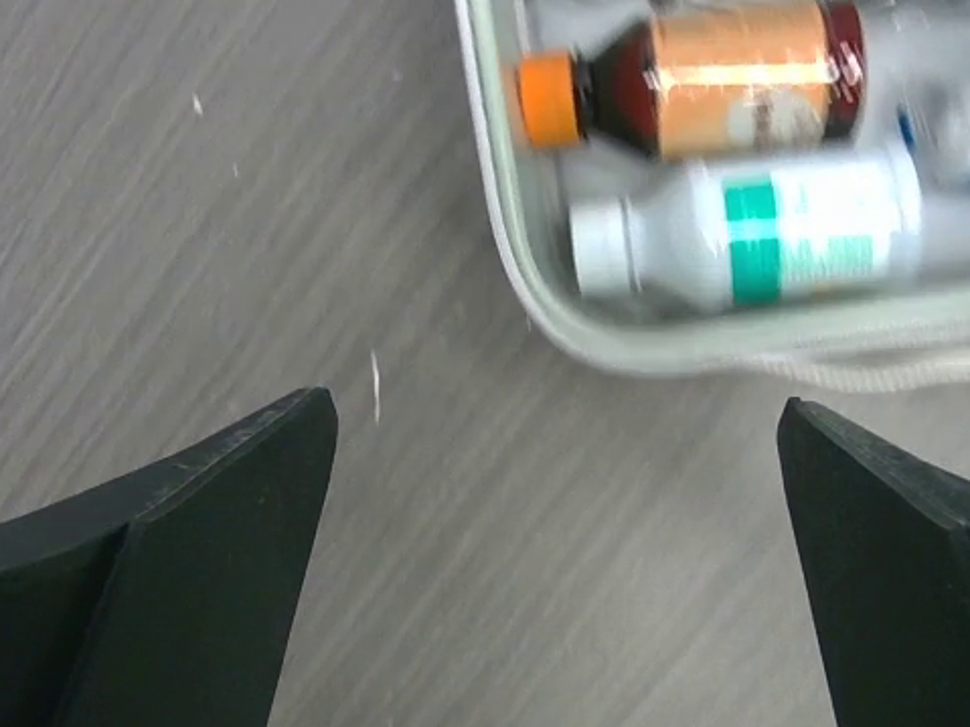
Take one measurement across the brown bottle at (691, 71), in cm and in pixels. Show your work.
Real span ≈ 4.0 cm
Endpoints: (685, 15), (701, 156)
Span in pixels = √((701 − 685)² + (156 − 15)²) = 142 px
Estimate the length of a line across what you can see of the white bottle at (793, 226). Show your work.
Real span ≈ 9.9 cm
Endpoints: (573, 253), (921, 211)
Span in pixels = √((921 − 573)² + (253 − 211)²) = 351 px
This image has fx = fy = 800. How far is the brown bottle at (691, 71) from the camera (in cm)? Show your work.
Distance = focal length × real span / span in pixels = 800 × 4.0 / 142 = 22.5 cm
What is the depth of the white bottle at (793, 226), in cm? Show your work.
Distance = focal length × real span / span in pixels = 800 × 9.9 / 351 = 22.6 cm
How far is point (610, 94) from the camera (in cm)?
23.6
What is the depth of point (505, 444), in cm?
28.6
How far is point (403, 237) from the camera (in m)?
0.286
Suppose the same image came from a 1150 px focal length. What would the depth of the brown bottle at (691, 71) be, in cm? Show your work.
Distance = focal length × real span / span in pixels = 1150 × 4.0 / 142 = 32.4 cm
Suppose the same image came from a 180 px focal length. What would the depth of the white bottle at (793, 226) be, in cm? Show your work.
Distance = focal length × real span / span in pixels = 180 × 9.9 / 351 = 5.1 cm
